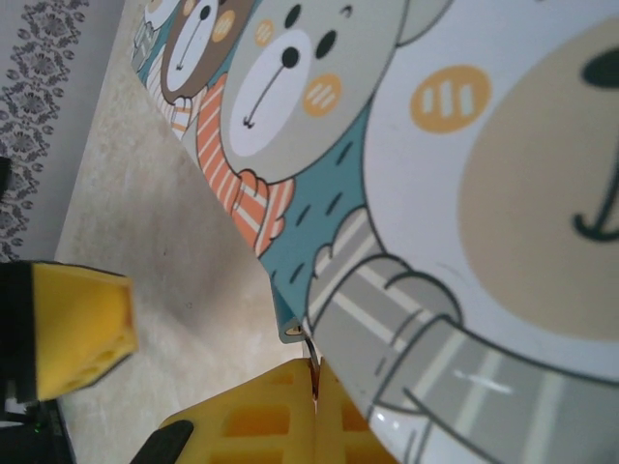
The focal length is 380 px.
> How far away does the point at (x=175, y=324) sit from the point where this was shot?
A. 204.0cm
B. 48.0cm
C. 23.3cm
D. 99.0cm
C.
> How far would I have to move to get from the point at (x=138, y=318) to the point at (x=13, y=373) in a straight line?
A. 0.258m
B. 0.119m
B.
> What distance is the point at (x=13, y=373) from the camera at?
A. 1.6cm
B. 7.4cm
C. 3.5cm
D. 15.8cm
D.
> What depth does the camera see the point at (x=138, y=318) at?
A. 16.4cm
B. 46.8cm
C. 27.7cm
C.
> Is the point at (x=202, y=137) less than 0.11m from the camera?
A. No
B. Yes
B.
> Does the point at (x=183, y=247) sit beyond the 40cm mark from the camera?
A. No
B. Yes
A.
